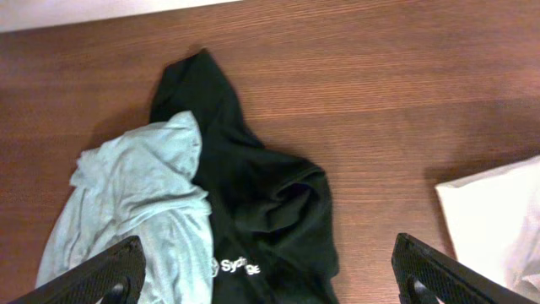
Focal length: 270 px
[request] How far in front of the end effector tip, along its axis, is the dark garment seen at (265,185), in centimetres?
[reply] 18.0
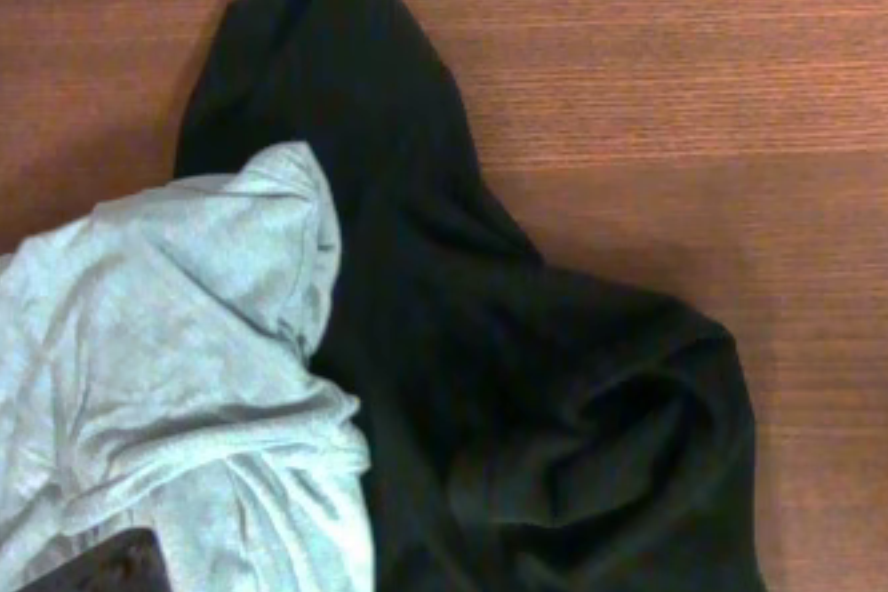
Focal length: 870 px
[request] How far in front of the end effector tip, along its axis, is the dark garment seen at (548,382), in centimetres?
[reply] 17.8
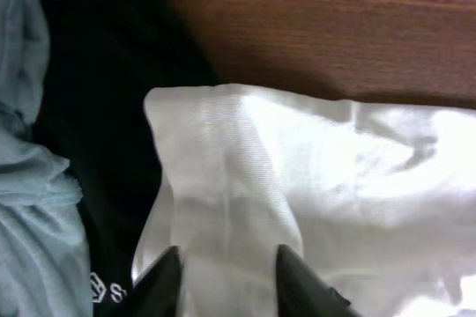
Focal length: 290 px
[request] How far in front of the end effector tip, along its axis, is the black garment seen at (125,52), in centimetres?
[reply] 6.5
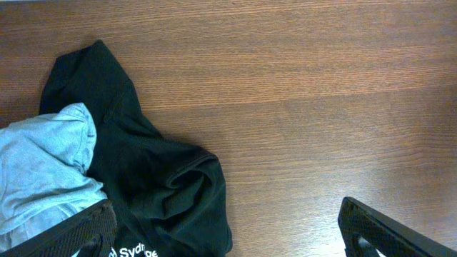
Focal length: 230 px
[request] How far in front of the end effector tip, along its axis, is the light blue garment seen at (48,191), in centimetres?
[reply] 11.2
